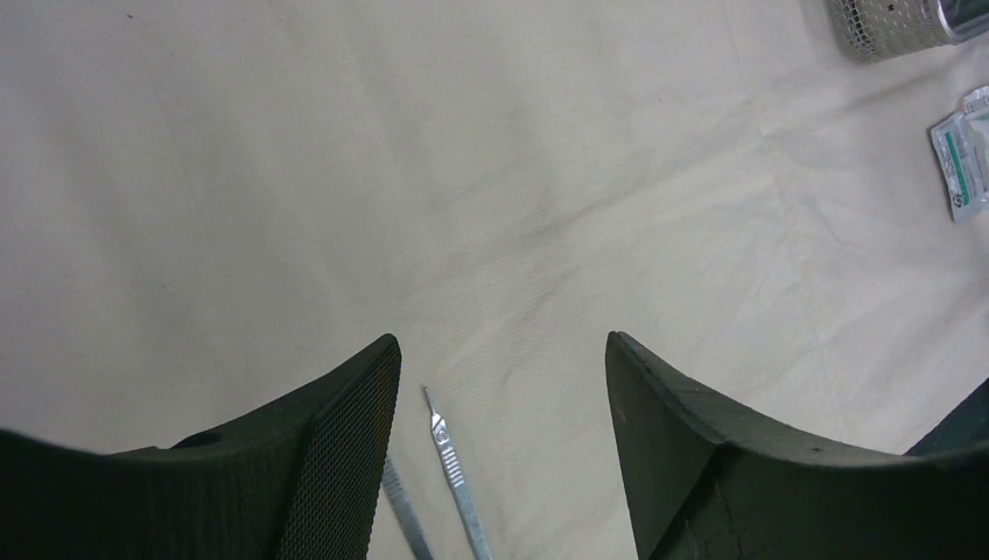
Gripper pointing at the cloth at (496, 180) with under 2.6cm of offset from its axis?
a: No
b: Yes
Answer: a
find the forward offset of the cloth at (496, 180) from the fingertips along the gripper's axis
a: 14.8cm
b: 8.3cm
Answer: a
